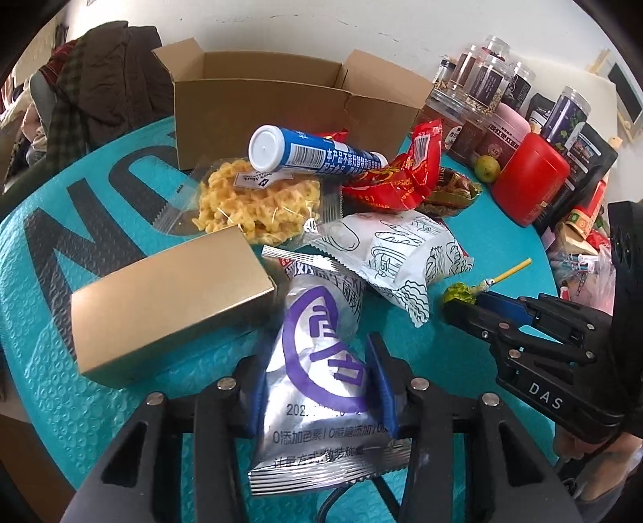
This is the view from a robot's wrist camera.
### Let me know the depth of the gold box at <161, 306>. No need to be exact.
3 in

### the silver-purple snack bag at <322, 362> or pixel <349, 278> nearer to camera
the silver-purple snack bag at <322, 362>

### From where the camera is, is pixel <406, 344> the more distant one compared to pixel <219, 336>? Yes or no?
yes

### Next, the distance between the gold box at <161, 306> and the silver-purple snack bag at <322, 362>. No need to be exact.
3 in

### Depth-wise, which is further back, pixel <129, 410> or pixel <488, 104>?
pixel <488, 104>

### What's the depth to pixel <279, 65>? No need to be exact.
11 in

